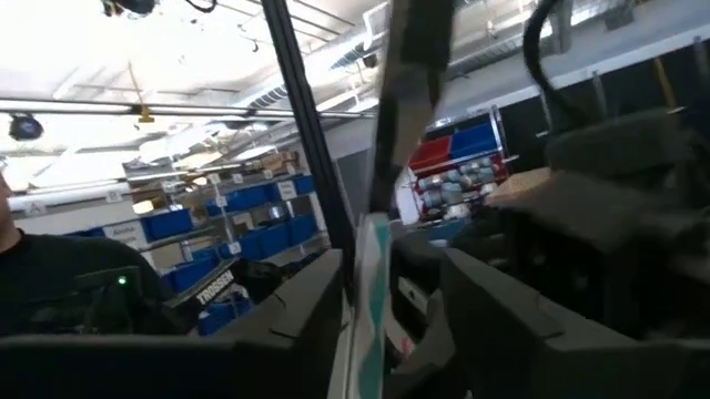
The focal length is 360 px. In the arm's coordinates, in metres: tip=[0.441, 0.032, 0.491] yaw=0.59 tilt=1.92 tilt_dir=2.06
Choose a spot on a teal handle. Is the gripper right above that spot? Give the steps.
Teal handle: at (372, 276)
Spot straight below the gripper: (391, 262)
Offset right in the picture ~ -0.006 m
Offset up in the picture ~ 0.000 m
Picture right, in the arm's axes = (cos(yaw), sin(yaw)) = (cos(0.59), sin(0.59)) = (0.831, 0.556)
Picture up, in the arm's axes = (-sin(yaw), cos(yaw)) = (-0.556, 0.831)
Move = offset right * picture right + offset up * picture up = -0.006 * (0.831, 0.556) + 0.000 * (-0.556, 0.831) = (-0.005, -0.003) m
Goal = tip + move = (0.441, 0.032) + (-0.005, -0.003) = (0.436, 0.029) m
Length of the move = sqrt((-0.005)**2 + (-0.003)**2) = 0.006 m
Lined up (within 0.02 m)? 0.006 < 0.02, so yes
